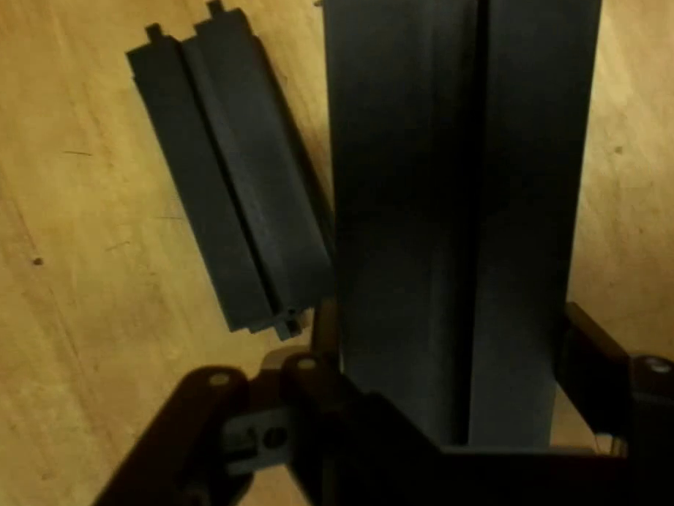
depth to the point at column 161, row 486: 3.3in.
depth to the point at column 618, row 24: 12.0in.
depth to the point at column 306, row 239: 11.8in.
